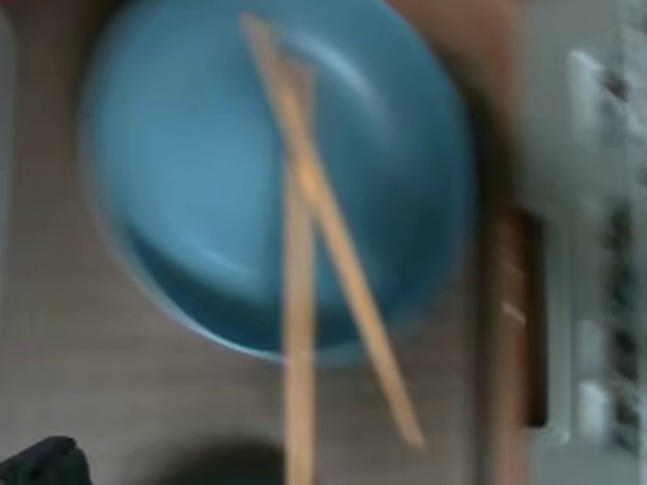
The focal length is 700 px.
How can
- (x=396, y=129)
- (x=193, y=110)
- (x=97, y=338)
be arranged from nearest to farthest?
1. (x=97, y=338)
2. (x=193, y=110)
3. (x=396, y=129)

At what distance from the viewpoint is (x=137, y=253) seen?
0.32 meters

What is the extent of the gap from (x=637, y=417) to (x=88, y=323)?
1.003 feet

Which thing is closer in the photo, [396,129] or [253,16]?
[253,16]

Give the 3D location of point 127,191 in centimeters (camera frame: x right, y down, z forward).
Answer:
(-9.2, -2.5, 34.4)

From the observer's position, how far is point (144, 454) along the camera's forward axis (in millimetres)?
349

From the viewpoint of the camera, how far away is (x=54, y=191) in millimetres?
340

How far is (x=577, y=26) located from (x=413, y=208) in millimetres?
172

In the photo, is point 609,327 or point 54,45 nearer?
point 54,45

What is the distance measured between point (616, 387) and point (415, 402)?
0.405 feet

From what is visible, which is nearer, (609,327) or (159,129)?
(159,129)

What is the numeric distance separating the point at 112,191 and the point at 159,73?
0.225 ft

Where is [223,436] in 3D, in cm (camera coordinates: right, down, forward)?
(-5.0, 10.0, 36.7)

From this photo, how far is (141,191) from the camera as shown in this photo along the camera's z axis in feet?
1.15

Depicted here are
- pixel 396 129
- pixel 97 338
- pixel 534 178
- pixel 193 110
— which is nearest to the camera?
pixel 97 338

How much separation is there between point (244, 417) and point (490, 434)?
169 mm

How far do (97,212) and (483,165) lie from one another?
24.8 cm

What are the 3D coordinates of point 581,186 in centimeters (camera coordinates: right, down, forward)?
(16.6, -3.6, 42.9)

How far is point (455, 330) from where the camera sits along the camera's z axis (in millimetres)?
441

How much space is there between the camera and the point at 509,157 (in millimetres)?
475

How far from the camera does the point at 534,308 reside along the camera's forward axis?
18.55 inches

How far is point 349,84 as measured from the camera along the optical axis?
1.326 ft

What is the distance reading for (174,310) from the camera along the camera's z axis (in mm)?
312
